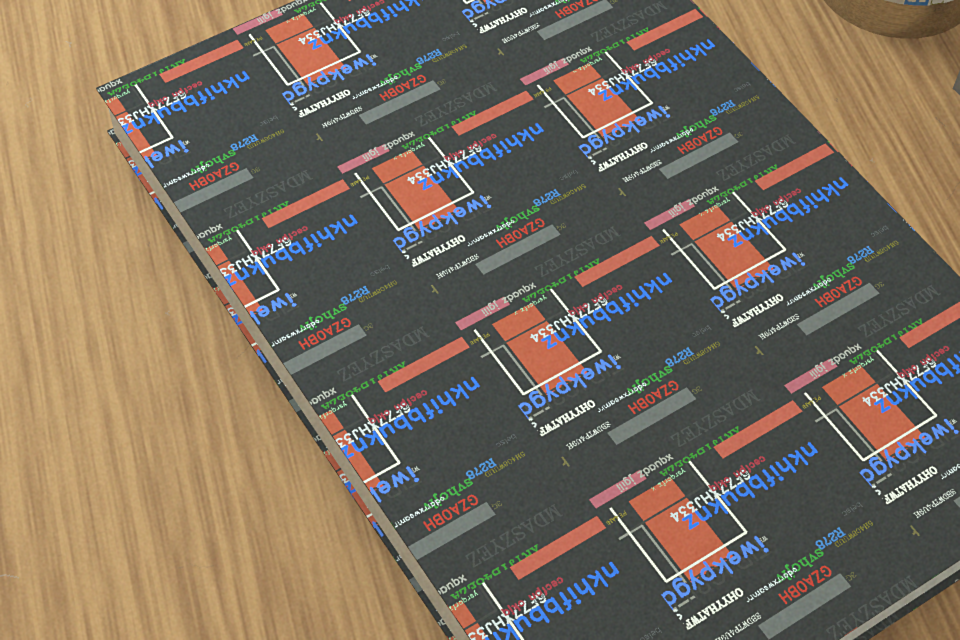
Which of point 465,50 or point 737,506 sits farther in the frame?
point 465,50

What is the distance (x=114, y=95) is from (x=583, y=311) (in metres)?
0.152

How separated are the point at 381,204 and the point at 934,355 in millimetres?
155

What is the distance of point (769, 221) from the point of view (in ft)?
1.502

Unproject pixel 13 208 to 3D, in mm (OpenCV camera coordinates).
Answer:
(-136, -32, 480)

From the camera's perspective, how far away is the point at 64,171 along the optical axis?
1.600ft

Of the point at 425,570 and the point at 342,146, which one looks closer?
the point at 425,570

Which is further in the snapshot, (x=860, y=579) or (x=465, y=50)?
(x=465, y=50)

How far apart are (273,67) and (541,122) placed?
81mm

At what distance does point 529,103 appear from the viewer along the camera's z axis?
18.87 inches

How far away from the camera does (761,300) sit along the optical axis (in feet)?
1.454

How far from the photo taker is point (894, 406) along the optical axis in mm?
426

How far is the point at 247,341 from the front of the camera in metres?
0.457

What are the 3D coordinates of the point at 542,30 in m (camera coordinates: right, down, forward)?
(0.019, -0.087, 0.495)

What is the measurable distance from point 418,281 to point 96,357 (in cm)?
9.2

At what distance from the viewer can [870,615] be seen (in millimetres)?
394

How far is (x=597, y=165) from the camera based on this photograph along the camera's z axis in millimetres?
467

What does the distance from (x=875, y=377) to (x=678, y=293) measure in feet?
0.184

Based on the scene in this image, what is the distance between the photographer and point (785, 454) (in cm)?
41.7

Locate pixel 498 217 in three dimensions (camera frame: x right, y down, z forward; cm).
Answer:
(0.5, -2.8, 45.6)

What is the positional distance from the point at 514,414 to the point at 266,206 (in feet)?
0.310
